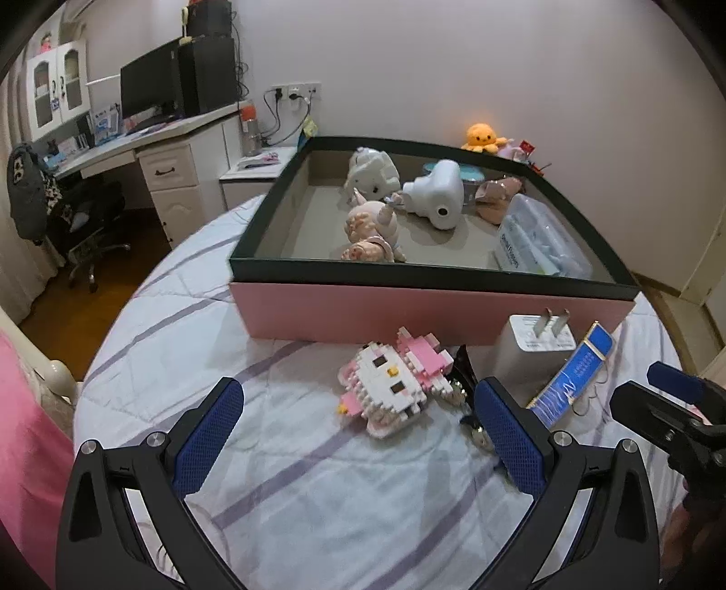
The estimated depth of the spot at pixel (452,307) from the camera is 13.8 centimetres.
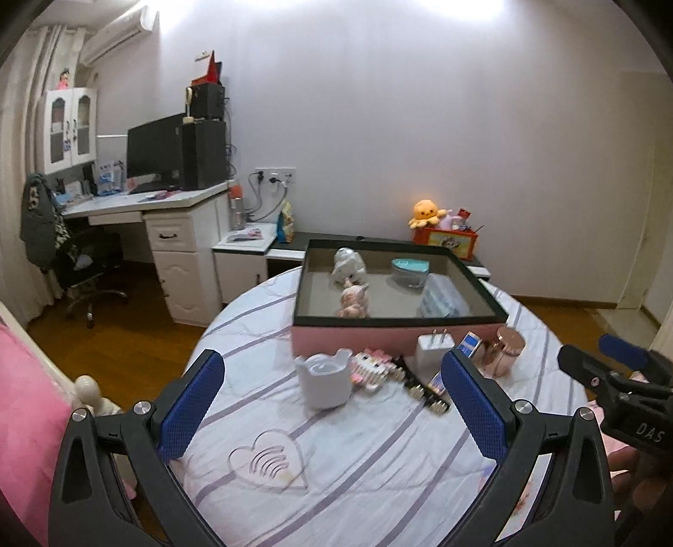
The estimated depth of the spot at pixel (174,363) from the camera is 106.7 centimetres.
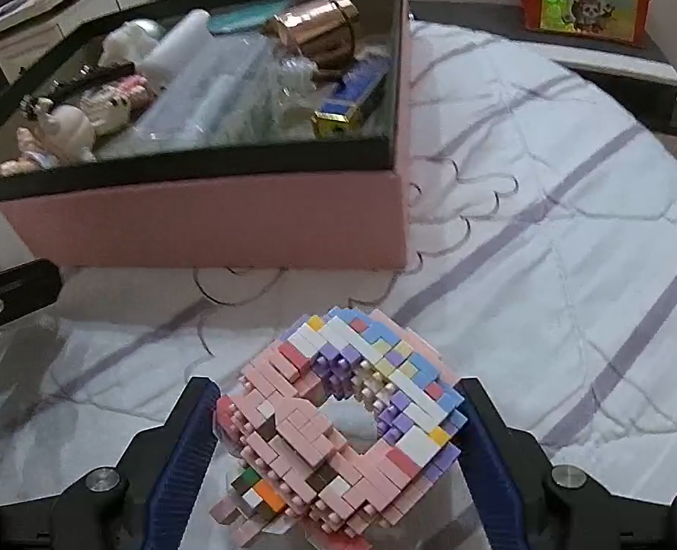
The estimated depth of the spot at pixel (512,191) from the camera is 19.4 centimetres.
